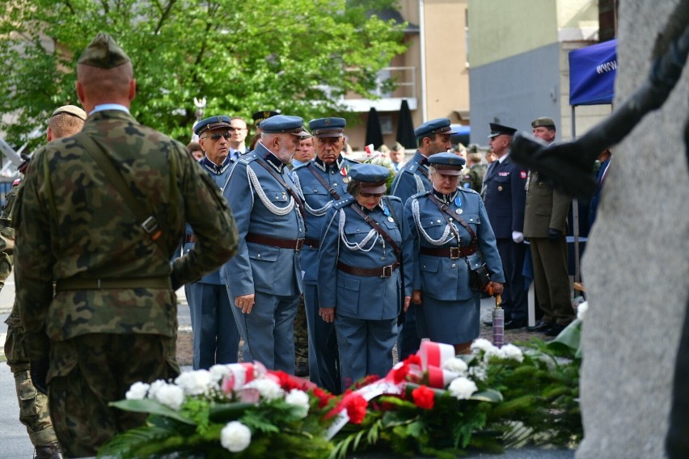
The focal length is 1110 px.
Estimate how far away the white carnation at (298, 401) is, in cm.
398.6
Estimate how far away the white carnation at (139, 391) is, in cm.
385.5
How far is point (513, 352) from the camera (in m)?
4.586
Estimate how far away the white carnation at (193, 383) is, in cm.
396.3
